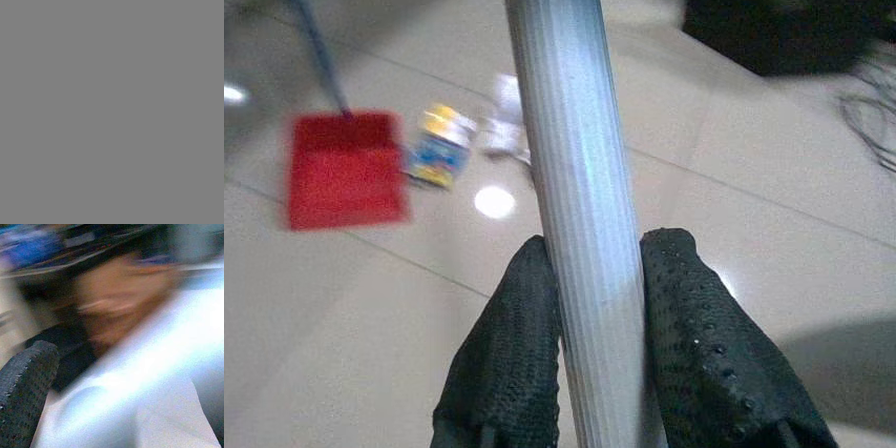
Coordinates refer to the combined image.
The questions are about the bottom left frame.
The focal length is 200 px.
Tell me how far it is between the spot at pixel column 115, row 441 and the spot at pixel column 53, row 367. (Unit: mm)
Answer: roughly 816 mm
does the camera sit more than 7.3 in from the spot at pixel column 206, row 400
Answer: Nope.
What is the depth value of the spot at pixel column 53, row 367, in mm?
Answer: About 93 mm from the camera.
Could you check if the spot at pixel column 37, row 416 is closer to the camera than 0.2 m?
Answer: Yep.
